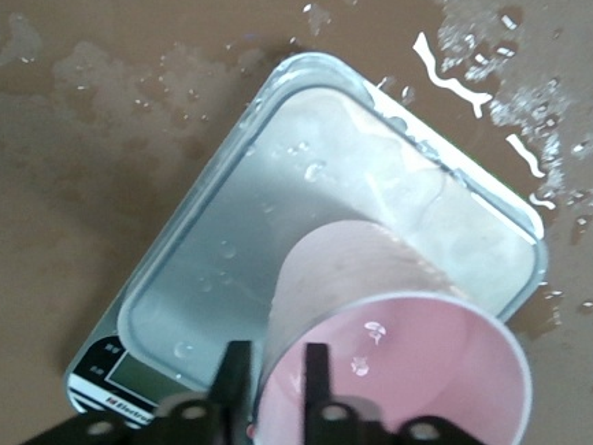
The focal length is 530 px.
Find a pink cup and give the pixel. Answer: (417, 367)
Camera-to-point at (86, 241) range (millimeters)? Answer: About 252 mm
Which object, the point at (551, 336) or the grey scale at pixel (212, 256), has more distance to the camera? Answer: The point at (551, 336)
